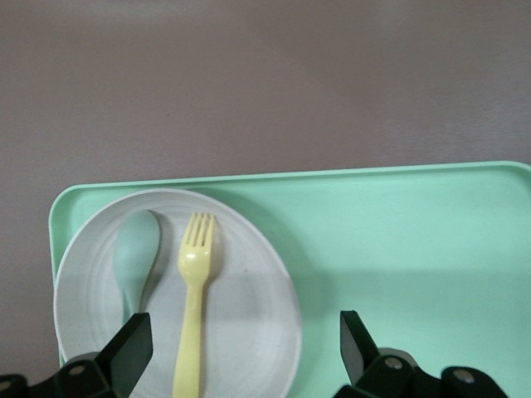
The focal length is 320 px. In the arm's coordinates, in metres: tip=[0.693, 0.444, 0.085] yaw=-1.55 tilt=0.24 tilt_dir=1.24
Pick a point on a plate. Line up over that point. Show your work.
Plate: at (249, 314)
Where the gripper would land: (273, 280)
Gap right in the picture ≈ -0.021 m
Gap up in the picture ≈ -0.030 m
Picture right, in the arm's axes = (cos(yaw), sin(yaw)) = (cos(-1.55), sin(-1.55)) = (0.021, -1.000)
Picture up, in the arm's axes = (-sin(yaw), cos(yaw)) = (1.000, 0.021)
Move = gap right * picture right + gap up * picture up = -0.021 * (0.021, -1.000) + (-0.030) * (1.000, 0.021) = (-0.030, 0.020) m
Goal = tip + move = (0.693, 0.444) + (-0.030, 0.020) = (0.663, 0.464) m
Length of the move = sqrt((-0.030)^2 + 0.020^2) = 0.036 m
Lined up before moving (within 0.02 m)? 0.036 >= 0.02, so no
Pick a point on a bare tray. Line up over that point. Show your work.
Bare tray: at (415, 265)
Where the gripper would land: (273, 280)
Gap right in the picture ≈ 0.098 m
Gap up in the picture ≈ 0.011 m
Picture right, in the arm's axes = (cos(yaw), sin(yaw)) = (cos(-1.55), sin(-1.55)) = (0.021, -1.000)
Picture up, in the arm's axes = (-sin(yaw), cos(yaw)) = (1.000, 0.021)
Move = gap right * picture right + gap up * picture up = 0.098 * (0.021, -1.000) + 0.011 * (1.000, 0.021) = (0.013, -0.098) m
Goal = tip + move = (0.693, 0.444) + (0.013, -0.098) = (0.706, 0.346) m
Length of the move = sqrt(0.013^2 + (-0.098)^2) = 0.099 m
Lined up before moving (within 0.02 m)? 0.099 >= 0.02, so no
